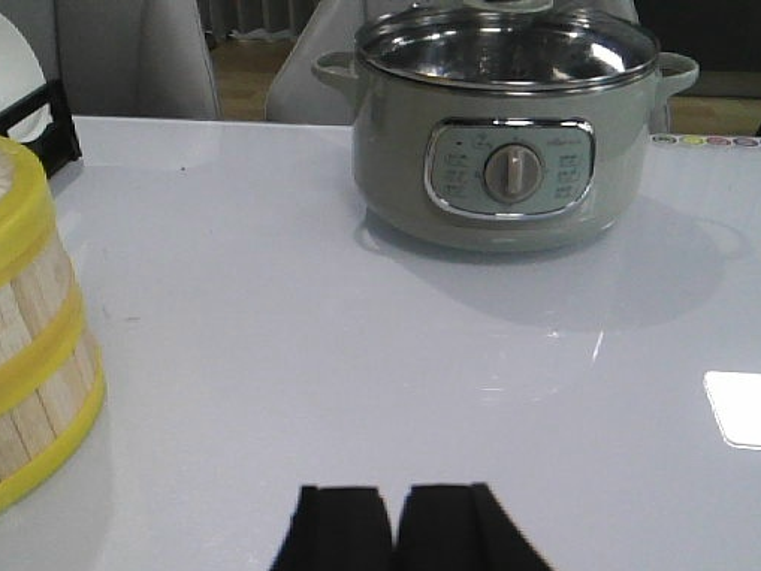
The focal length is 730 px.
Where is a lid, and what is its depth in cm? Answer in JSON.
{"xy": [470, 48], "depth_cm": 65.0}
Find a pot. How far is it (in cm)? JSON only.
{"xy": [500, 135], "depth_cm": 50.4}
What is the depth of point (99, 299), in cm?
54.4
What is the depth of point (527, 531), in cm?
36.9
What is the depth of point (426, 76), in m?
0.510
